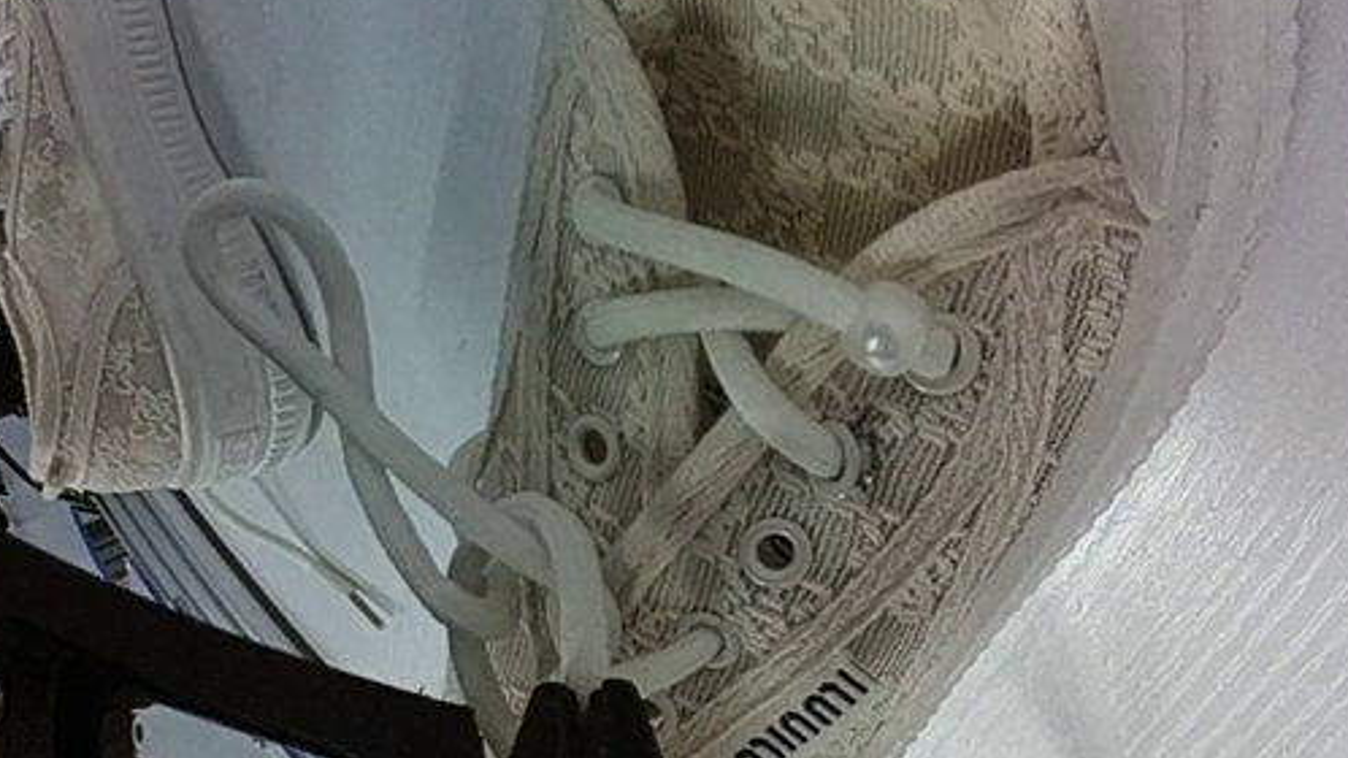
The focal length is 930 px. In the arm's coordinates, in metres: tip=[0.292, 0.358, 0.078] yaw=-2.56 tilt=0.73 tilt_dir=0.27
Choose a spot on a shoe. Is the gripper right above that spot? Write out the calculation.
Shoe: at (150, 396)
Where the gripper would land: (716, 621)
Error right in the picture ≈ -0.190 m
Error up in the picture ≈ -0.029 m (as if seen from straight overhead; perspective puts the point's pixel above the landing spot)
Picture right, in the arm's axes = (cos(yaw), sin(yaw)) = (cos(-2.56), sin(-2.56)) = (-0.836, -0.549)
Picture up, in the arm's axes = (-sin(yaw), cos(yaw)) = (0.549, -0.836)
Move = error right · picture right + error up · picture up = -0.190 · (-0.836, -0.549) + (-0.029) · (0.549, -0.836) = (0.143, 0.129) m
Target = tip + move = (0.292, 0.358) + (0.143, 0.129) = (0.435, 0.487) m
Length of the move = √(0.143² + 0.129²) = 0.193 m
Lined up (within 0.02 m)? 0.193 ≥ 0.02, so no
